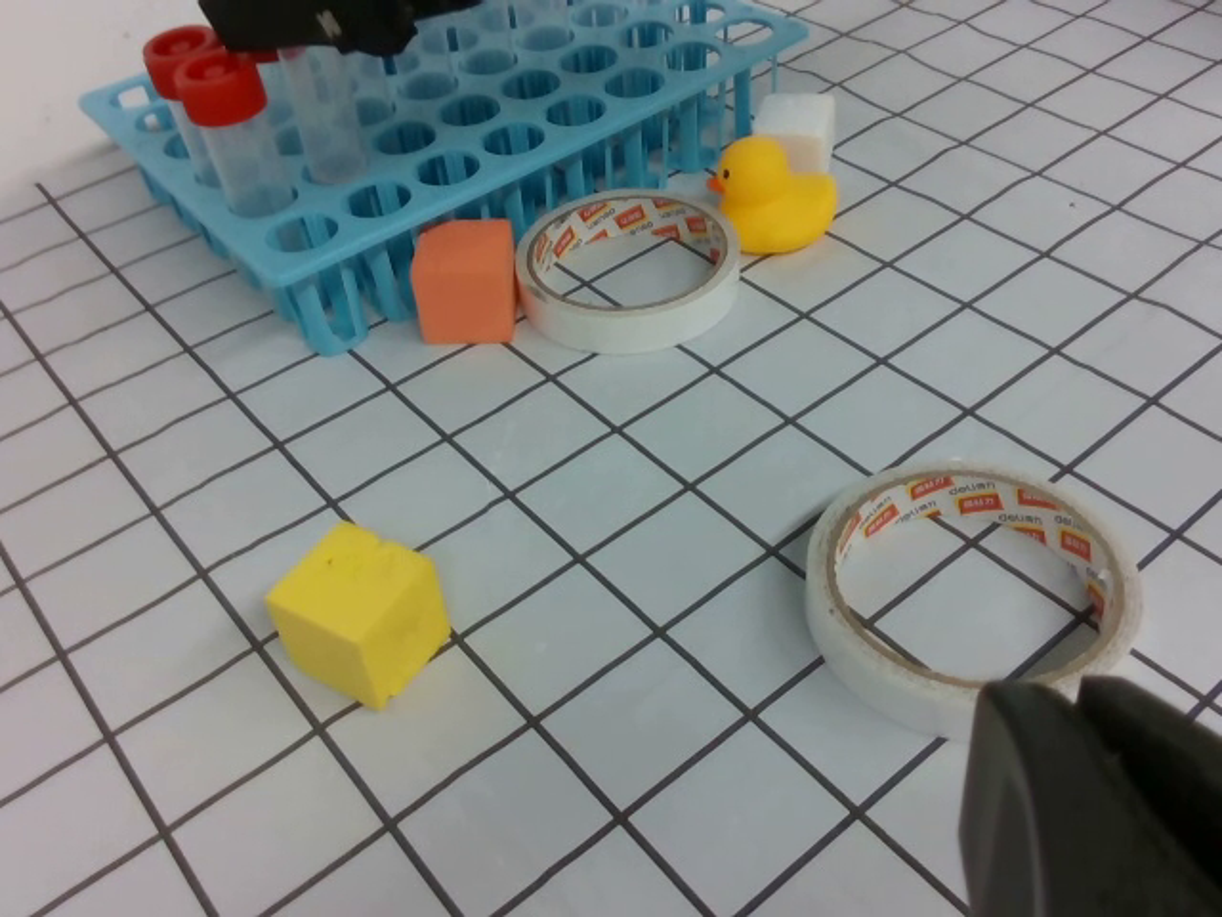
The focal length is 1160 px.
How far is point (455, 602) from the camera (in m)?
0.36
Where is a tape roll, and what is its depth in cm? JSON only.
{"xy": [634, 329], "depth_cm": 44.4}
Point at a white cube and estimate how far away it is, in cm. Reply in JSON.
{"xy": [799, 119], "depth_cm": 51.2}
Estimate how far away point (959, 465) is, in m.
0.37
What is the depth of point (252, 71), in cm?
41.2
